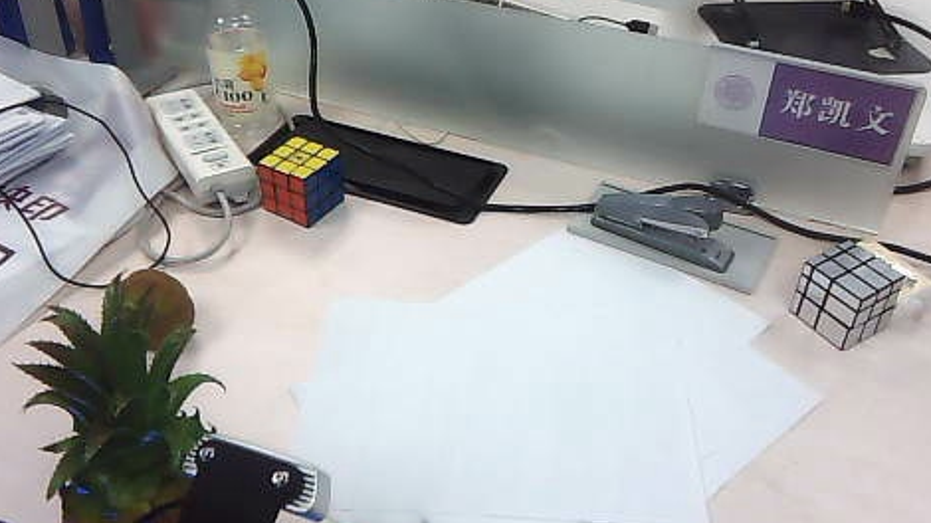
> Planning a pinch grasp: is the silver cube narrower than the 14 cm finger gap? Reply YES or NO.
YES.
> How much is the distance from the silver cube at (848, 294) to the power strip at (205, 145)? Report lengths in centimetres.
Just about 61.7 cm.
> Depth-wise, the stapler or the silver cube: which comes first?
I'd say the silver cube.
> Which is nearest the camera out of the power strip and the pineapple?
The pineapple is closer.
